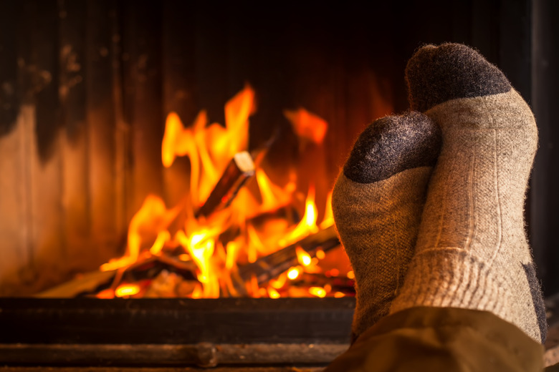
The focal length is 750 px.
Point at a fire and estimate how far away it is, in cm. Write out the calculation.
Pixel: (231, 222)
Edge pixels: (98, 297), (326, 129)
Size in the image = sqrt((326 - 98)^2 + (297 - 129)^2) = 283 px
True size ≈ 43.8 cm
Distance = focal length * true size / size in the image = 750 * 43.8 / 283 = 116.1 cm
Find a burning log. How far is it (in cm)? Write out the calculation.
Pixel: (288, 256)
Edge pixels: (240, 279), (337, 234)
Size in the image = sqrt((337 - 240)^2 + (279 - 234)^2) = 107 px
True size ≈ 14.7 cm
Distance = focal length * true size / size in the image = 750 * 14.7 / 107 = 103.0 cm
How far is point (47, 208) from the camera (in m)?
1.118
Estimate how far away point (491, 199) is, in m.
0.704
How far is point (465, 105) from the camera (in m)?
0.766
